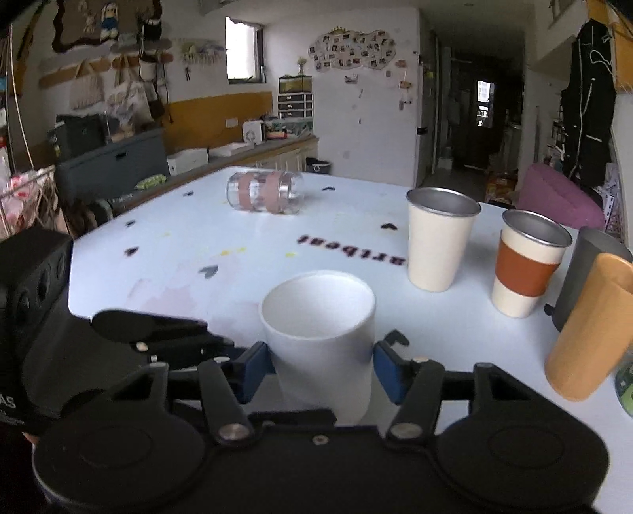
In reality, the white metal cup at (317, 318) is 1.7 inches wide.
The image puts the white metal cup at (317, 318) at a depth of 5.9 inches.
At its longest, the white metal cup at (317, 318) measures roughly 2.6 inches.
